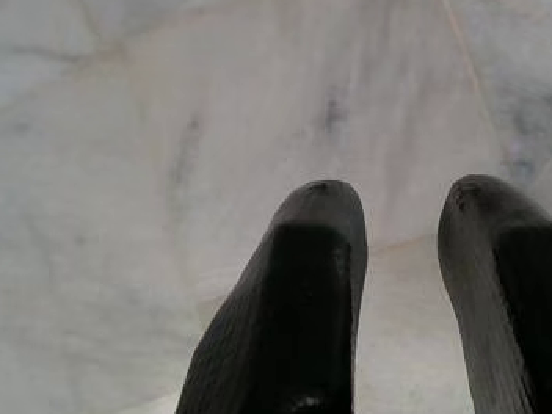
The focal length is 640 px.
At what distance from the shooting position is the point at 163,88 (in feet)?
2.54

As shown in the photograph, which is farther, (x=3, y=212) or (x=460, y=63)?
(x=3, y=212)

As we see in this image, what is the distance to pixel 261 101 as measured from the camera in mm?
730

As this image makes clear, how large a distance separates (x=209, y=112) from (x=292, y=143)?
108mm

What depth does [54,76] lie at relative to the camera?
83.7cm

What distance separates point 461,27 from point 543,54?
9.1cm

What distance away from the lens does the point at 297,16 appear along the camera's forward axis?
2.354ft

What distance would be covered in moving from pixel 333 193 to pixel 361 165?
612 millimetres

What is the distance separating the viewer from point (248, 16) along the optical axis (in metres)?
0.74

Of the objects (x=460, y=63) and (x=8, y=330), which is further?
(x=8, y=330)

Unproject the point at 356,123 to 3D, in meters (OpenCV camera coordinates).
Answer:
(0.090, -0.093, 0.697)

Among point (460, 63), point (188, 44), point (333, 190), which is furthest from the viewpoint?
point (188, 44)

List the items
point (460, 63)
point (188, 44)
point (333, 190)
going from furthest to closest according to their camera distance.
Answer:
1. point (188, 44)
2. point (460, 63)
3. point (333, 190)

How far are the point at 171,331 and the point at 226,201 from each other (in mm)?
165

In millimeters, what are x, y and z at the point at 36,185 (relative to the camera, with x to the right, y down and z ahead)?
(-297, -28, 841)

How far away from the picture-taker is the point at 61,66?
0.83 m

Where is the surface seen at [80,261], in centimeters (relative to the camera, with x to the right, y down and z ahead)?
(-23.4, 6.4, 81.6)

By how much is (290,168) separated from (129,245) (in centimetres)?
22.0

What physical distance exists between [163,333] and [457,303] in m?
0.72

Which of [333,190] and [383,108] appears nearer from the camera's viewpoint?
[333,190]

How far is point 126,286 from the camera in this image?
31.18 inches

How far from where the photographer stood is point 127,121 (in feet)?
2.60

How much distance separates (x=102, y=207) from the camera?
0.80 metres
